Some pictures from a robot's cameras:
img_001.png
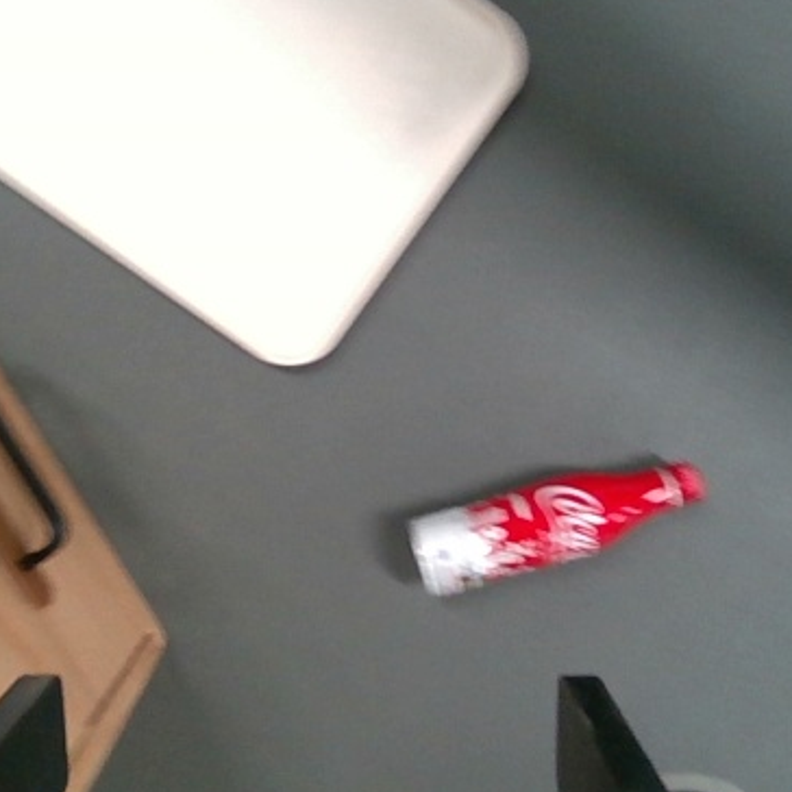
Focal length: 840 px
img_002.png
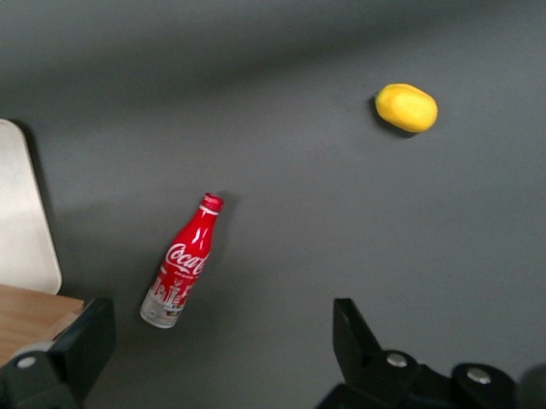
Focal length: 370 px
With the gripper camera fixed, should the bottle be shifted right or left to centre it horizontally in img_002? right
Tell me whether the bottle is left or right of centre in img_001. right
